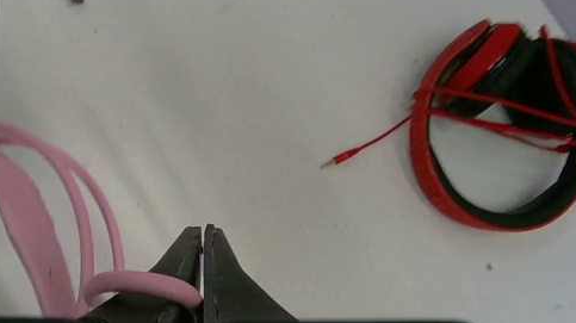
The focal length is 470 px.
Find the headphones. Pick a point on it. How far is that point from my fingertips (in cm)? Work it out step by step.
Where the fingertips would meet: at (203, 235), depth ≈ 14.9 cm
Headphones: at (547, 81), depth ≈ 38.4 cm
Ahead = object depth − fingertip depth = 38.4 − 14.9 = 23.5 cm
Right of the fingertips ≈ 27.6 cm
Down from the fingertips ≈ -10.1 cm
Straight-line distance = √(ahead² + right² + down²) = √(23.5² + 27.6² + (-10.1)²) = 37.6 cm
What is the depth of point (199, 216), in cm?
40.9
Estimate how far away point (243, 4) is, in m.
0.450
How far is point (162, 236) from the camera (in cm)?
40.2
